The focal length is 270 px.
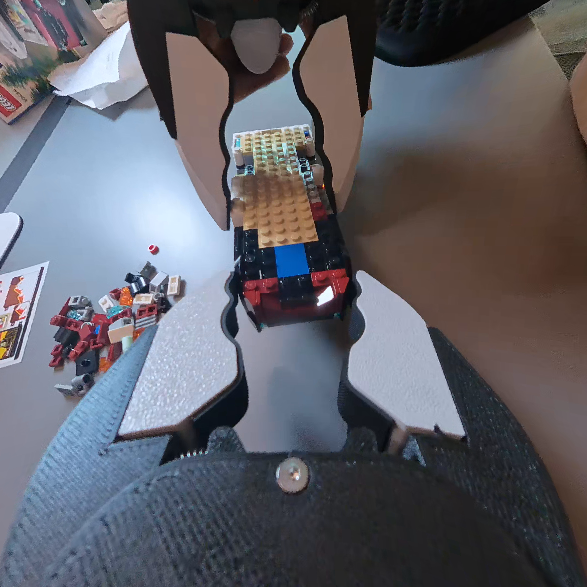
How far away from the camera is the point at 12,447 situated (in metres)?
0.184

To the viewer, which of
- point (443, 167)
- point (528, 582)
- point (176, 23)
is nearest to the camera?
point (528, 582)

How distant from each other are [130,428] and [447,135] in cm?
26.3

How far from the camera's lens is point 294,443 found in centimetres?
14.6

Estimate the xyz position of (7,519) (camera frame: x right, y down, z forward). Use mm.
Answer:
(-174, 136, 164)

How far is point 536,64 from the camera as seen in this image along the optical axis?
0.703 ft

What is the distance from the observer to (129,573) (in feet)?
0.128

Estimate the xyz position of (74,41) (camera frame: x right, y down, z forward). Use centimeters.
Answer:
(-34.8, -40.1, 42.1)

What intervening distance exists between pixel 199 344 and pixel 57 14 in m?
0.624

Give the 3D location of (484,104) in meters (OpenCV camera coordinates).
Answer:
(0.151, -0.150, 0.210)

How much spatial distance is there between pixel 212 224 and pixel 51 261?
16.7 cm

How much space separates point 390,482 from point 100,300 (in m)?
0.241

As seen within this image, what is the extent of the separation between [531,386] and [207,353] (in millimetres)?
154

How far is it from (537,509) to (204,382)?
7.4 cm

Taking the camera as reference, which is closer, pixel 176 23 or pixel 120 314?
pixel 176 23

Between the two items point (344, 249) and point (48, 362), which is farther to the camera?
point (48, 362)

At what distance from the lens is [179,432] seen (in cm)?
6.1

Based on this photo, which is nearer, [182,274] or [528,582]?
[528,582]

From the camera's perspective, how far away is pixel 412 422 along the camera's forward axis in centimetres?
6.3

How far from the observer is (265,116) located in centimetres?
27.1

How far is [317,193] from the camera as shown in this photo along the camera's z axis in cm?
17.0

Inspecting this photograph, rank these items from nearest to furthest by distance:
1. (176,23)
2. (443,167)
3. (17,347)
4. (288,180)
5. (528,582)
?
(528,582), (176,23), (288,180), (443,167), (17,347)

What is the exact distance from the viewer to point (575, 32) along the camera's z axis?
3.968ft
